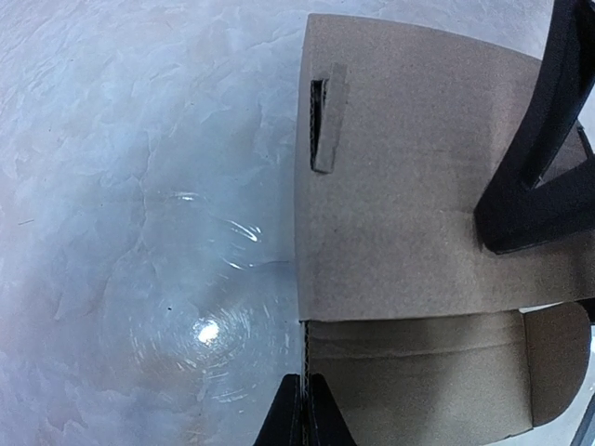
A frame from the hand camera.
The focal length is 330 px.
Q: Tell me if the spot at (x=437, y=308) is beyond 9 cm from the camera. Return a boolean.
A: False
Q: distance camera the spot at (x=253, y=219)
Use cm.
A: 14.1
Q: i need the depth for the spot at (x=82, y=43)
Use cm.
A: 17.6
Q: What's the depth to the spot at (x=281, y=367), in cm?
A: 12.3
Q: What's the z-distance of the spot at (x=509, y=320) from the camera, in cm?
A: 12.2
